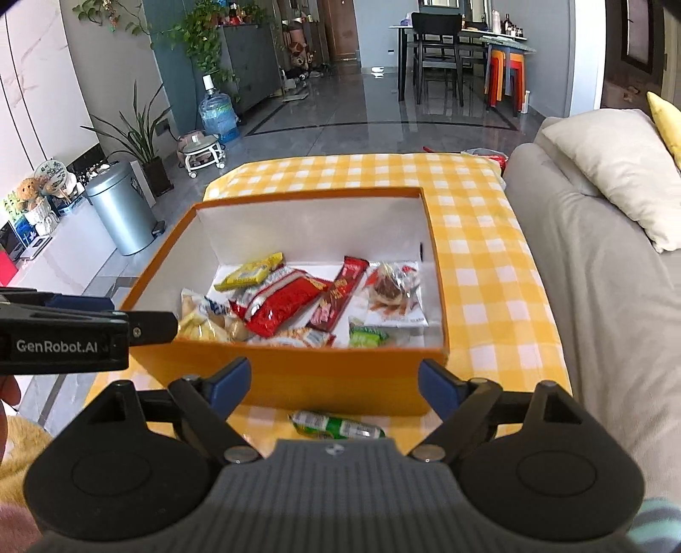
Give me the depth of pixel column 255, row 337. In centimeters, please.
34.7 cm.
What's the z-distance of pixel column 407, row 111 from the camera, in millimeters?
2225 mm.
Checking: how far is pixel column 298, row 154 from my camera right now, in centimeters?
178.2 cm.
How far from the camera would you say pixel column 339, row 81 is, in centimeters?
341.4 cm.
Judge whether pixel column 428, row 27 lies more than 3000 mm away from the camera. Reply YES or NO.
NO.
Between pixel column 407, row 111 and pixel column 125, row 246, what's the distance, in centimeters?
219.1 cm.
